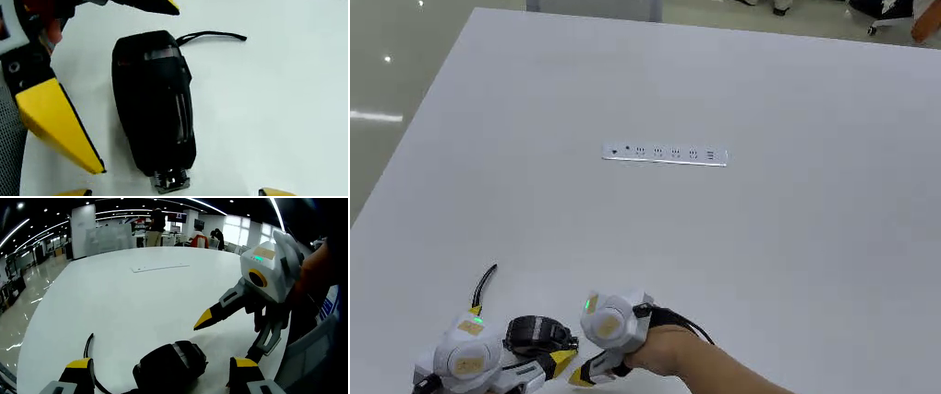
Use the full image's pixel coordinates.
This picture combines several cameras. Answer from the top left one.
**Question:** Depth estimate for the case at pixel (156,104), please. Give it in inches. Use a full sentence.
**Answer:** The case at pixel (156,104) has a depth from the camera of 4.3 inches.

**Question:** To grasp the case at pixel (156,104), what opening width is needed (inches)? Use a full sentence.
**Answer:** A grasp on the case at pixel (156,104) requires a jaw opening of about 1.7 inches.

